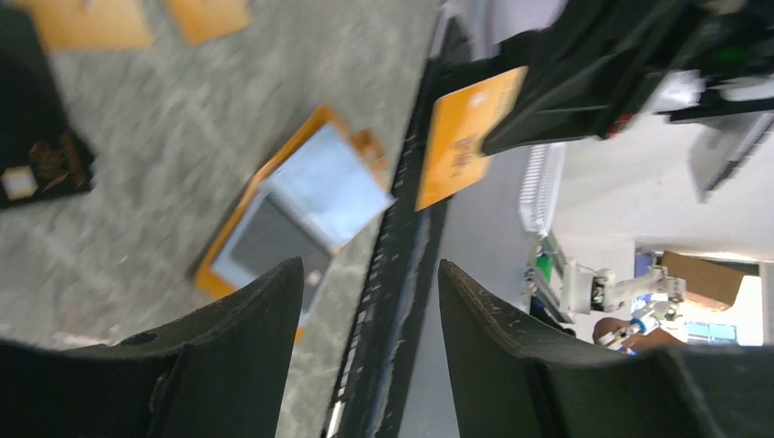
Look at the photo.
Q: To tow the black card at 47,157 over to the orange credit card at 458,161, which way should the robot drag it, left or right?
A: right
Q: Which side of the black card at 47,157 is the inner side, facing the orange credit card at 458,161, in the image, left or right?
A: right
